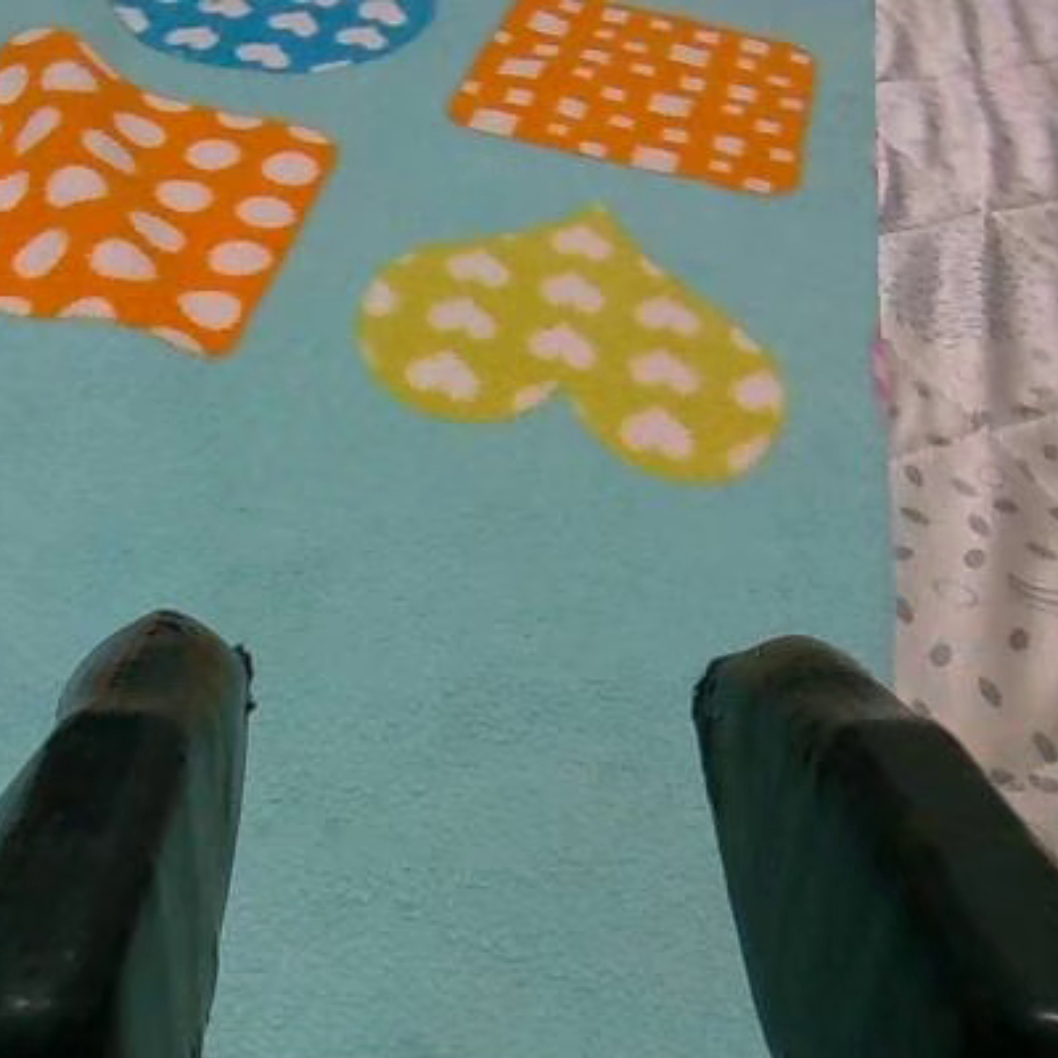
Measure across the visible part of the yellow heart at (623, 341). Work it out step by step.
True size ≈ 13.0 cm
Opposite edges: (376, 275), (782, 384)
Size in pixels = √((782 - 376)² + (384 - 275)²) = 420 px
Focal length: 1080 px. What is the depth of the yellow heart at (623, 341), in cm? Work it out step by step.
Depth = focal length · true size / size in pixels = 1080 · 13.0 / 420 = 33.4 cm
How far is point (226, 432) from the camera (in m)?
0.285
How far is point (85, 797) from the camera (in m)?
0.067
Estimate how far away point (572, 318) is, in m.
0.334
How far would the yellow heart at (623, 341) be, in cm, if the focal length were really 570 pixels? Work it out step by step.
Depth = focal length · true size / size in pixels = 570 · 13.0 / 420 = 17.6 cm
